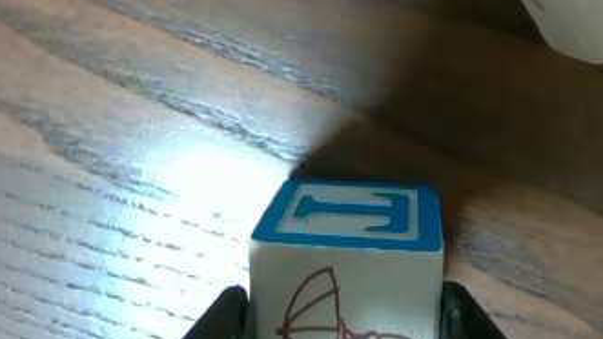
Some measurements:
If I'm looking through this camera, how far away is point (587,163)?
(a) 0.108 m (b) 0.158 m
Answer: a
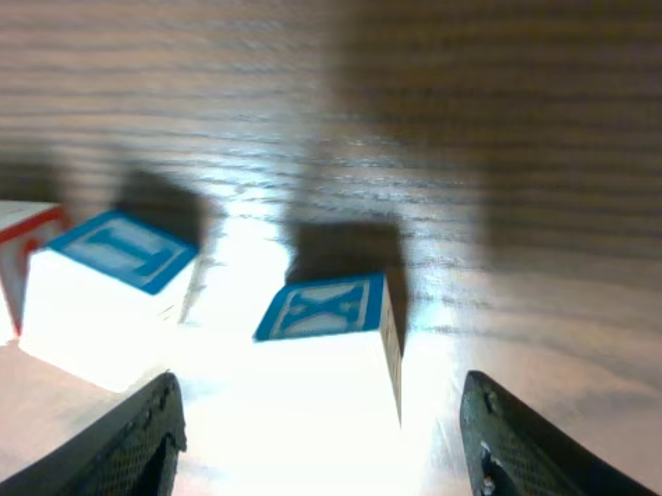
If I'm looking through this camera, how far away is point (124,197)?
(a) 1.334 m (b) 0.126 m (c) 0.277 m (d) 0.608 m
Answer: b
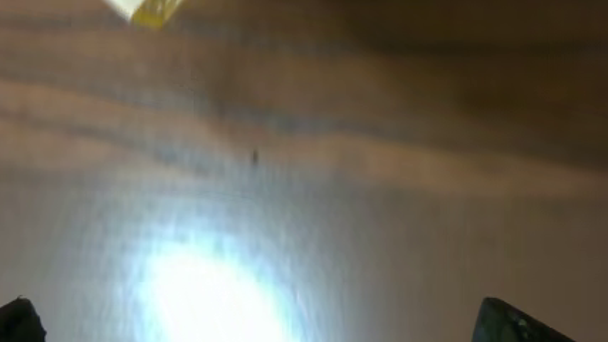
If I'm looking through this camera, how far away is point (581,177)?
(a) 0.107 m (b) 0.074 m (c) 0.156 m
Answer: c
